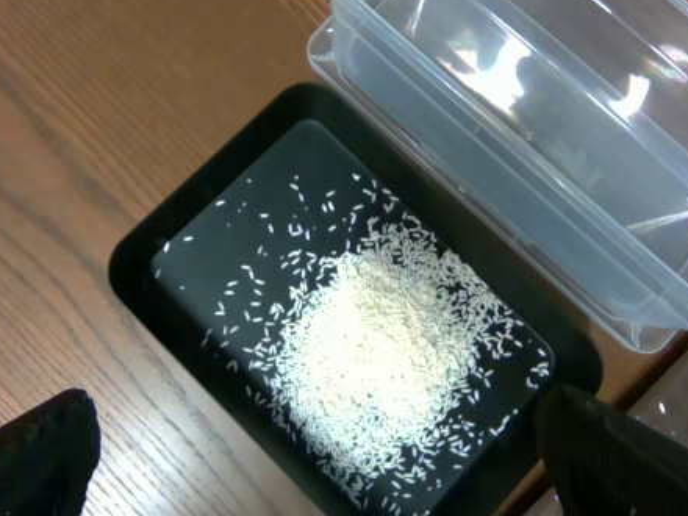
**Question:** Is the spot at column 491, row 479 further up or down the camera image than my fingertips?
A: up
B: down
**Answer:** B

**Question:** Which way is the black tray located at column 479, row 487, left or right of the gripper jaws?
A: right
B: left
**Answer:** A

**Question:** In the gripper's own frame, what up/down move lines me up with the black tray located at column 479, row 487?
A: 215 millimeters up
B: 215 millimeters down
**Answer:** B

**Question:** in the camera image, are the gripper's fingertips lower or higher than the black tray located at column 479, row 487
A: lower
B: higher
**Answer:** B

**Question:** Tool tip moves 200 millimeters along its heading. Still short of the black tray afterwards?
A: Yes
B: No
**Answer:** B

